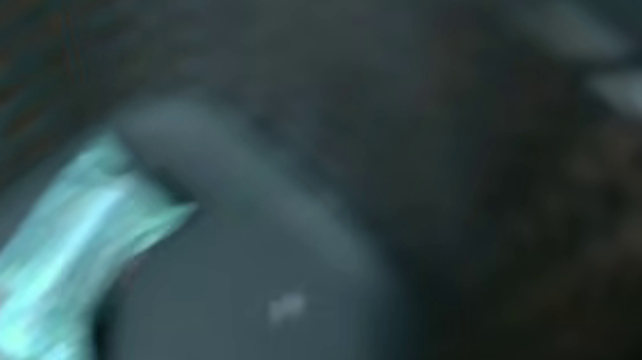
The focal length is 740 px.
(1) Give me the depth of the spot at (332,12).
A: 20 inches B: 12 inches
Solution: B
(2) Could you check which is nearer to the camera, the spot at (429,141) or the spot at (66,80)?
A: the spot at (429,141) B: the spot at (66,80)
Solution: A
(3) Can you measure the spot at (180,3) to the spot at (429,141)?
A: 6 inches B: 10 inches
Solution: A
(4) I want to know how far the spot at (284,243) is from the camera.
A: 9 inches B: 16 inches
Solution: B
